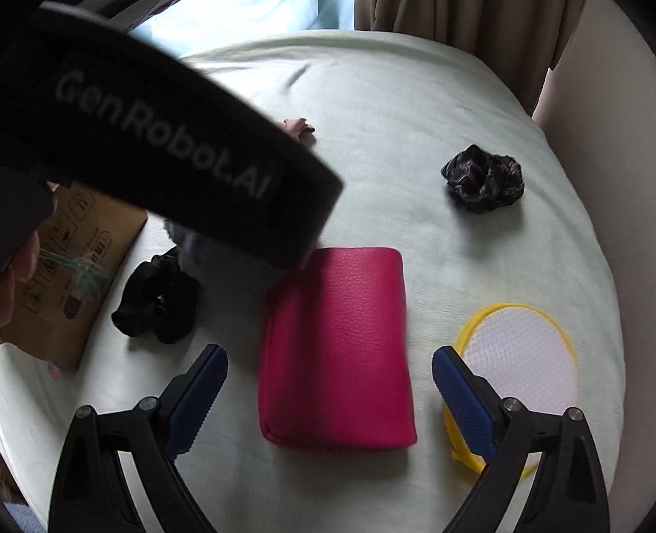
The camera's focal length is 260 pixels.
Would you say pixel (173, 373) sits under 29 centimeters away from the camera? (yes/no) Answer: yes
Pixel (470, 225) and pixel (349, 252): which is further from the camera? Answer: pixel (470, 225)
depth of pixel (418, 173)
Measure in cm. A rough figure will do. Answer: about 20 centimeters
